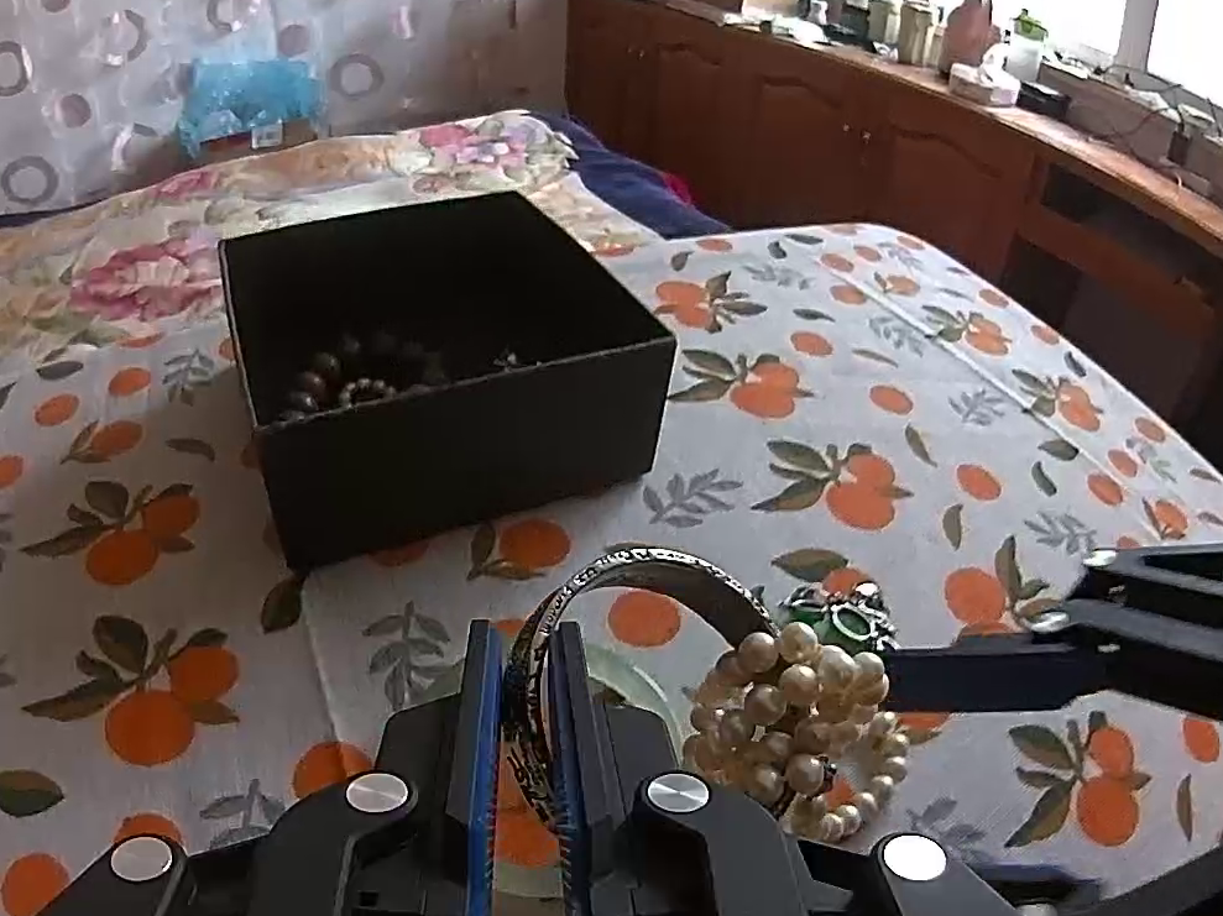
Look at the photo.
### Grasp planning: width of the black box, in cm?
14.3 cm

### Find the distance between the black box and the camera. Use cm.
22.6 cm

